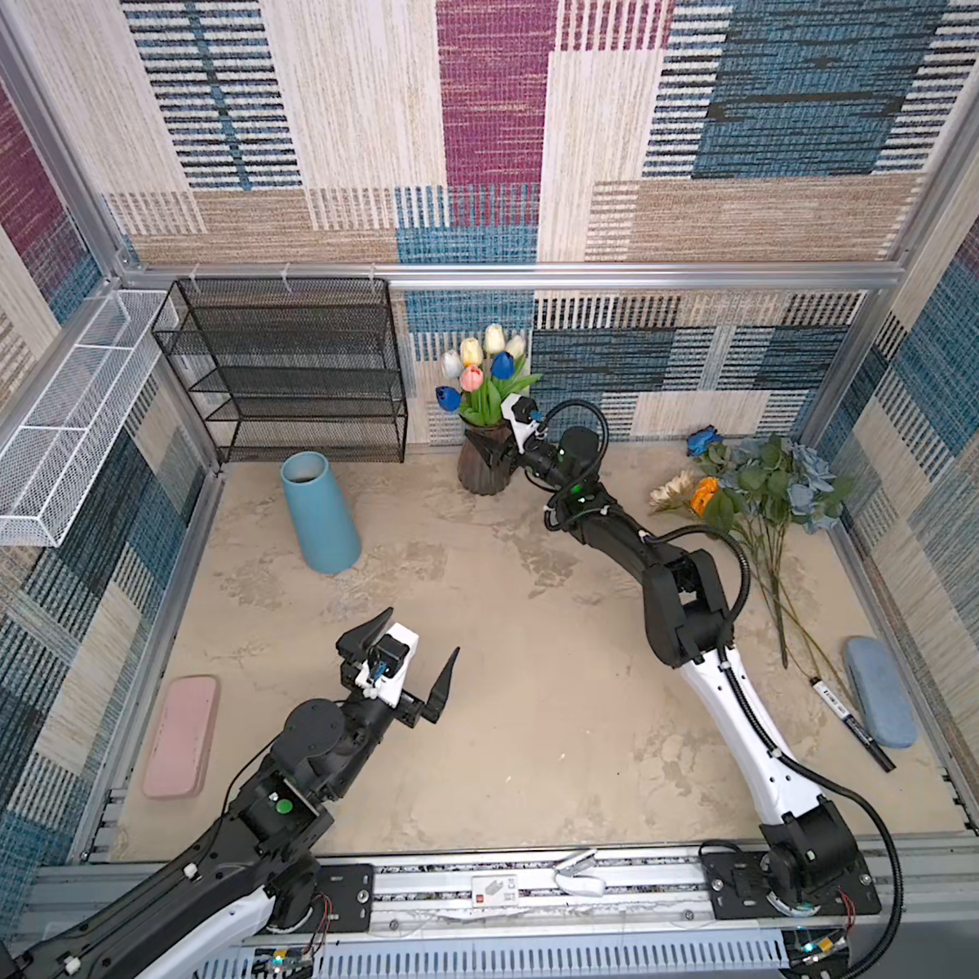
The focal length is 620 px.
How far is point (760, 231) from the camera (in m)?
0.954
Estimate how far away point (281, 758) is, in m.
0.562
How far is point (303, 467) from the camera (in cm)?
93.9
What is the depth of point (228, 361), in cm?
111.2
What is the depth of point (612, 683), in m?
0.930
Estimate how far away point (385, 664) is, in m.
0.616
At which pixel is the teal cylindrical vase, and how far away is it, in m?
(323, 520), 0.966 m
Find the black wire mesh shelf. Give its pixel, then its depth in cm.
(274, 370), 113.0 cm
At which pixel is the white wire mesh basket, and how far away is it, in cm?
(116, 353), 89.5 cm
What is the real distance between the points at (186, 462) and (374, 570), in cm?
44.7
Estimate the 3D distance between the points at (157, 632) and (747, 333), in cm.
114.2
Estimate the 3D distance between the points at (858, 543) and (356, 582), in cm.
90.6
